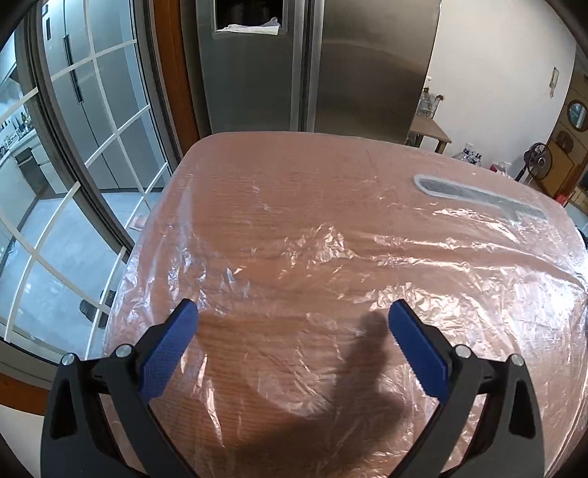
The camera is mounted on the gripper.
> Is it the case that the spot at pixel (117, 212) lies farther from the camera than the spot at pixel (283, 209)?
yes
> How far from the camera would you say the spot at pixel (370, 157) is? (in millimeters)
198 millimetres
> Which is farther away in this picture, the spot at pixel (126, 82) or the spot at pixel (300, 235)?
the spot at pixel (126, 82)
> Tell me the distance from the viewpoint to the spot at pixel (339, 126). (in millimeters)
849 millimetres
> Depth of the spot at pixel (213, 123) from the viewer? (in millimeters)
874 millimetres
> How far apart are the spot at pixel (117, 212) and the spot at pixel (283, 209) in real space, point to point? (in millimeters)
1585 millimetres
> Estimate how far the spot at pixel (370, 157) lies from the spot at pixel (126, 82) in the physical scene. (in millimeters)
1046 millimetres
